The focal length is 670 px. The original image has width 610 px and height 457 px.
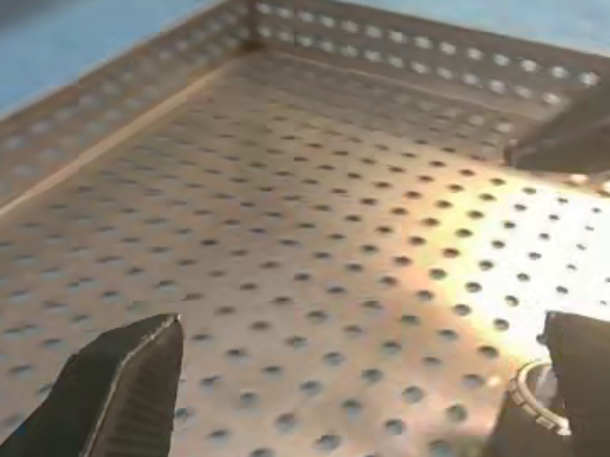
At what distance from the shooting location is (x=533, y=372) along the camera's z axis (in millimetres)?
192

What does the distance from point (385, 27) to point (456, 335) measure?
210mm

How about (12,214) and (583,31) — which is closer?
(12,214)

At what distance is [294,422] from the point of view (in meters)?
0.207

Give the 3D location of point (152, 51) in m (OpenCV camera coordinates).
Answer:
(-0.081, -0.094, 0.356)

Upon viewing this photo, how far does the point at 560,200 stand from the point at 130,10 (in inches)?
13.17

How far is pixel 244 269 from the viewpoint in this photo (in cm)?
26.5

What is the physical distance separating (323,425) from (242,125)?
19.7 centimetres

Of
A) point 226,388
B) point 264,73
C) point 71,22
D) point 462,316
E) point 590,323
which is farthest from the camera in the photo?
point 71,22

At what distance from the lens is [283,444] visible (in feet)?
0.653

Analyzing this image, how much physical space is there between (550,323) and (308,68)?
32.3cm

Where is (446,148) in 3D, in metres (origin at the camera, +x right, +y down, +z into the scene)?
(0.071, -0.040, 0.339)

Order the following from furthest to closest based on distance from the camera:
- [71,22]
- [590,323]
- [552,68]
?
[71,22] → [552,68] → [590,323]

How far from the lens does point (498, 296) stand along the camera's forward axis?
0.253 metres

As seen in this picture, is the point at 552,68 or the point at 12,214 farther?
the point at 552,68

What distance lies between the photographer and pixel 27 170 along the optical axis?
0.986ft

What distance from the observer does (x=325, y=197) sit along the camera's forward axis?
0.305 m

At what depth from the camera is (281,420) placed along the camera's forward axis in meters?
0.207

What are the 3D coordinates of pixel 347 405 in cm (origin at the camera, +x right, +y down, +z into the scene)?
(1.4, 5.8, 21.3)

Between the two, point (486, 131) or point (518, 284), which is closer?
point (518, 284)

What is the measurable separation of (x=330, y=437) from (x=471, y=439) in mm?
44

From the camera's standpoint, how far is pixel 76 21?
46.7 cm

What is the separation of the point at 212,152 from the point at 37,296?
0.121 metres
